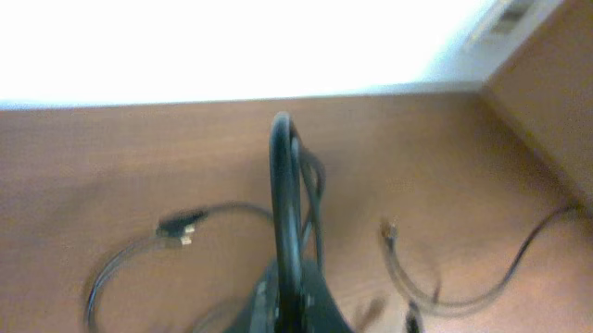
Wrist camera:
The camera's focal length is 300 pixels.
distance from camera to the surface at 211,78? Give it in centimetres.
53.1 centimetres
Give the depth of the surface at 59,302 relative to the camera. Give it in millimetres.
326 millimetres
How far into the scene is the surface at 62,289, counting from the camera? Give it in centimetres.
33.3 centimetres
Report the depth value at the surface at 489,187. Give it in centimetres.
66.2 centimetres
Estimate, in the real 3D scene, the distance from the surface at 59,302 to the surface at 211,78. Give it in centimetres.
38.4 centimetres
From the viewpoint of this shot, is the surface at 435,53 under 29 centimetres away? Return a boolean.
false
